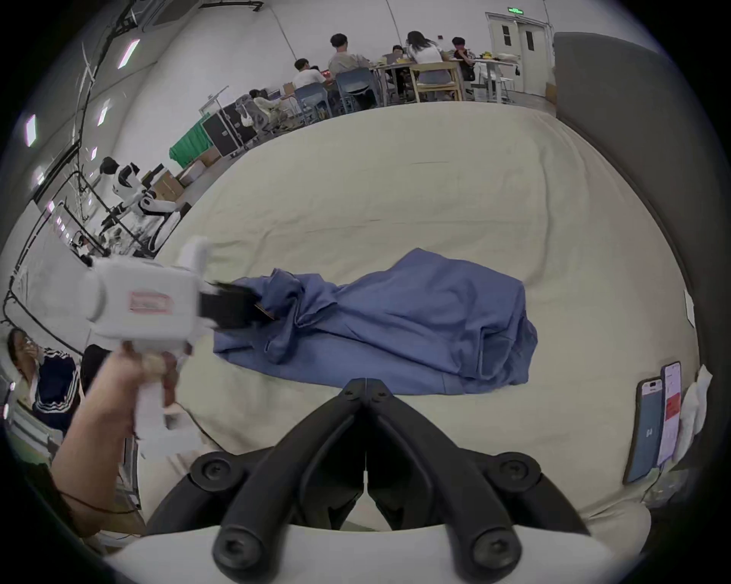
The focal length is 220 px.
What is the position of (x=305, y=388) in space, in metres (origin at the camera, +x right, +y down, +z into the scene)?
(-0.077, 0.123, 0.254)

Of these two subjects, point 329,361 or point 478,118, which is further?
point 478,118

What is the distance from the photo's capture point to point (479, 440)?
0.170 metres

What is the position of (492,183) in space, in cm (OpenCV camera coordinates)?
(26.0, -22.3, 35.6)

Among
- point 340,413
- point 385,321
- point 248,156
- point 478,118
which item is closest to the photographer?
point 340,413

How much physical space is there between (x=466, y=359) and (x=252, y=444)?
0.296m

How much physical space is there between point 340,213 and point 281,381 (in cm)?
32.7

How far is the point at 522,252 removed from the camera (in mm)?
264

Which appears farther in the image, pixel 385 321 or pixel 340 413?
pixel 385 321

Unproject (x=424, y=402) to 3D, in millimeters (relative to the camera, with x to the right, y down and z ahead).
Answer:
(64, 119, 210)

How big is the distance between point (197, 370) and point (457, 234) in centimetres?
52.2

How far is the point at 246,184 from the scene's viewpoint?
0.742 meters

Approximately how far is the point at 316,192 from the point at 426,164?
27.7cm

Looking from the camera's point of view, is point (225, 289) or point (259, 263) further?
point (259, 263)

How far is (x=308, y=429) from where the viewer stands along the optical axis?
71 millimetres

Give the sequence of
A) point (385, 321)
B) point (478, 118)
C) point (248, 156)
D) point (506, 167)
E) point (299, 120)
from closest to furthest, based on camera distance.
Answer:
point (385, 321) → point (506, 167) → point (478, 118) → point (248, 156) → point (299, 120)

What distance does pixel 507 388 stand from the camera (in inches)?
7.42

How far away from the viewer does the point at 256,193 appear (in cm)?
63.1

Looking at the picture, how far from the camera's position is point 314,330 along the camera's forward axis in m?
0.280

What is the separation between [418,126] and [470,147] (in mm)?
267

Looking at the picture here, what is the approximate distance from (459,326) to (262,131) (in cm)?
422.0

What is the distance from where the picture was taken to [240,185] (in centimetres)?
77.1

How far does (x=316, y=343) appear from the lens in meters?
0.272
